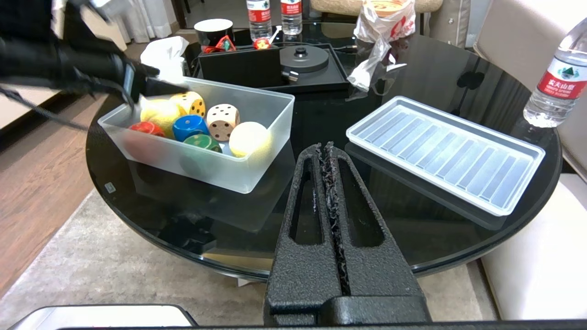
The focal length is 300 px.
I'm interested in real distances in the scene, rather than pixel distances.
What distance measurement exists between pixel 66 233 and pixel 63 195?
0.629ft

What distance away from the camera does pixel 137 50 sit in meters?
2.10

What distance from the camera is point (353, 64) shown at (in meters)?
0.75

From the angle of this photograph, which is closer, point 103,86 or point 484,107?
point 103,86

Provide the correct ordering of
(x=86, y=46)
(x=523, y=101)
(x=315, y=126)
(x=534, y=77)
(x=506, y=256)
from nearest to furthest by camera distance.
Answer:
(x=86, y=46)
(x=315, y=126)
(x=523, y=101)
(x=506, y=256)
(x=534, y=77)

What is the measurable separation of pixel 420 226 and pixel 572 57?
0.37 metres

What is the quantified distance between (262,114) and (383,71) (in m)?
0.36

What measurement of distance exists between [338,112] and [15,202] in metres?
1.13

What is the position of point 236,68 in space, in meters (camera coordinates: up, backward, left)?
(0.191, -0.611, 0.117)

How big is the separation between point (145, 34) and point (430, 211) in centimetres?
237.7

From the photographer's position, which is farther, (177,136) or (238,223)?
(177,136)

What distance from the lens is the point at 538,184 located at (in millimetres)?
440

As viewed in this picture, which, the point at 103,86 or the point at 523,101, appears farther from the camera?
the point at 523,101

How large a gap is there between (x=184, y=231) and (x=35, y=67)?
0.24 metres

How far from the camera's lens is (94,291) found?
76.0 centimetres

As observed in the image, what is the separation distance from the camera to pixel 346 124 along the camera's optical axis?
561mm

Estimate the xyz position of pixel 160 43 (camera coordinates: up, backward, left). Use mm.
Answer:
(248, -628, 279)

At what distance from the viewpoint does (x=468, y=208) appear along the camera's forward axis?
40.9cm

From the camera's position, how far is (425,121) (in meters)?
0.56

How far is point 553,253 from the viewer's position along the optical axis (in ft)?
2.16

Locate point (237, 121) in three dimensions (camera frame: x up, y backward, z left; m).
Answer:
(0.070, -0.512, 0.096)

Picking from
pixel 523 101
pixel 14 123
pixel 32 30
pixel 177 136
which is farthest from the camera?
pixel 14 123

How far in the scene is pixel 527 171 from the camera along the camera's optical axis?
17.54 inches
